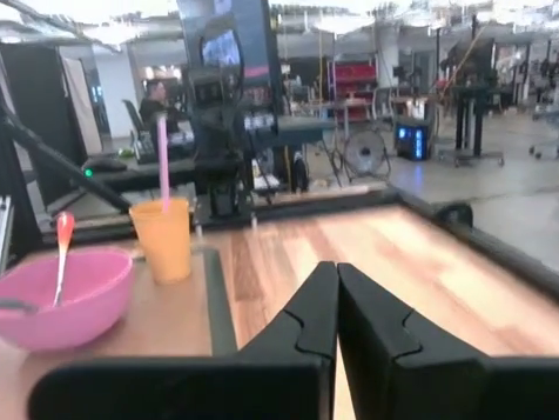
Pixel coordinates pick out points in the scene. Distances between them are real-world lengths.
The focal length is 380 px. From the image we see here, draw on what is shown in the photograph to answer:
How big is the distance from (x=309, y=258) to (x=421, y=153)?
15.642 feet

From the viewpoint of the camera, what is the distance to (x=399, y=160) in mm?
5072

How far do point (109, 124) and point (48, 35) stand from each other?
1.110 metres

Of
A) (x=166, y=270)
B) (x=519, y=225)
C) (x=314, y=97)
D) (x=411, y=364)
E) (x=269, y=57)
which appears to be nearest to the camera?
(x=411, y=364)

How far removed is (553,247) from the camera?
2.348 m

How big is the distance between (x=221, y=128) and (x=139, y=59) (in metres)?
4.586

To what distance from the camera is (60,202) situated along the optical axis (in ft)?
10.963

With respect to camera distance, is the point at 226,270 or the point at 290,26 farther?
the point at 290,26

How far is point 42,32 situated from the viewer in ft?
14.221

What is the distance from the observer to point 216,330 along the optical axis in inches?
16.71

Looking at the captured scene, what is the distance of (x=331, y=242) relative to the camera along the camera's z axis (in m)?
0.624

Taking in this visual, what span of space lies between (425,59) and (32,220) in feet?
17.306

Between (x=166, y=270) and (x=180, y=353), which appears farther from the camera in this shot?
(x=166, y=270)

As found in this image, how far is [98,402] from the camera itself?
0.120ft

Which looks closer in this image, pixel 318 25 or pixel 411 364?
pixel 411 364

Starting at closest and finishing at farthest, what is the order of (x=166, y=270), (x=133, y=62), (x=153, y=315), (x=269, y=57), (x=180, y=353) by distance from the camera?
(x=180, y=353) < (x=153, y=315) < (x=166, y=270) < (x=269, y=57) < (x=133, y=62)

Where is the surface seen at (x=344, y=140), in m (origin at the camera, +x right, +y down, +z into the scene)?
(0.866, -0.913, 4.985)

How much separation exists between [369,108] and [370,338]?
17.567 feet

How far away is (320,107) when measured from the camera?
5.035m

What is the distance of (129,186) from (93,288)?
60.2 cm

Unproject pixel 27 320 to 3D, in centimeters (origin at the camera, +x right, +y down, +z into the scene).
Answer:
(-23.3, 10.3, 36.2)

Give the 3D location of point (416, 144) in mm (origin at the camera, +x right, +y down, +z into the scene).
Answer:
(1811, -868, 4928)

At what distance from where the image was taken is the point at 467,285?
457mm
